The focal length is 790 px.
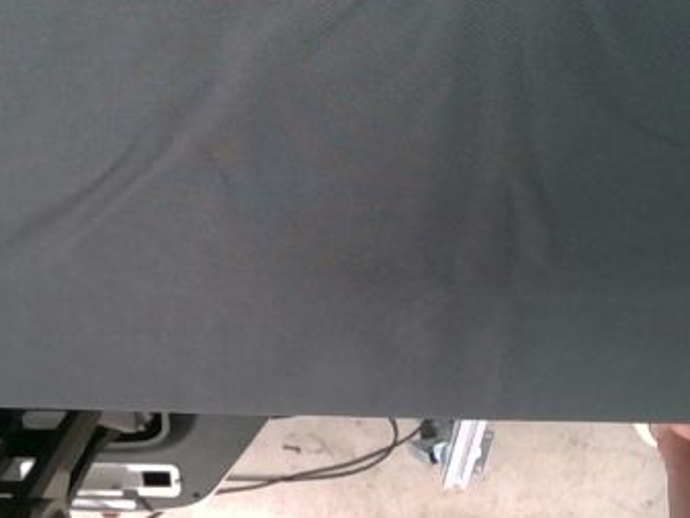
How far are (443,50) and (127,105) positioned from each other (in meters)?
0.085

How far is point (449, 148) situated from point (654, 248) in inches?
2.80

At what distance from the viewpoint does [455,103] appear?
8.61 inches

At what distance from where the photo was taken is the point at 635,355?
26.2 centimetres

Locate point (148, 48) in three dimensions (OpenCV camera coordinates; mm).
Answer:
(-52, -55, 207)

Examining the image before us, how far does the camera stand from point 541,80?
0.217 m

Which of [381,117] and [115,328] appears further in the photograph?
[115,328]

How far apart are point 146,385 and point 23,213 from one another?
0.231 feet

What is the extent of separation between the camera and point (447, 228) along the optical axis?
0.237 metres

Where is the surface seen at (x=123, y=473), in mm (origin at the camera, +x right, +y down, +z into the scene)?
(-304, 295, 1049)

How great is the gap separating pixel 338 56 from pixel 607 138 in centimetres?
7.7

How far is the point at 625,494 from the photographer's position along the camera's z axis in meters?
1.612

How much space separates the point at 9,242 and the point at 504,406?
0.169 m

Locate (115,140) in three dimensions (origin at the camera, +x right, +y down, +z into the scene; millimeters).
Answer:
(-64, -33, 219)

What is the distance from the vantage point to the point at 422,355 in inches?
10.18

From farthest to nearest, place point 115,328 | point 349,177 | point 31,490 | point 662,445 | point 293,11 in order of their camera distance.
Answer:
point 662,445, point 31,490, point 115,328, point 349,177, point 293,11

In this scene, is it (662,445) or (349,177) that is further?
(662,445)

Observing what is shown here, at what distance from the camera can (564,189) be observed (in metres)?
0.232

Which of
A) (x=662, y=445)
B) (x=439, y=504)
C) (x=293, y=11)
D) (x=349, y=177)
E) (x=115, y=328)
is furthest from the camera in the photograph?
(x=439, y=504)

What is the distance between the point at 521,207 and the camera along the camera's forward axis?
0.235 meters

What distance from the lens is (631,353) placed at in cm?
26.2

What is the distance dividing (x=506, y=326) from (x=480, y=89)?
78 millimetres

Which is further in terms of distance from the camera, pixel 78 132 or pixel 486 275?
pixel 486 275
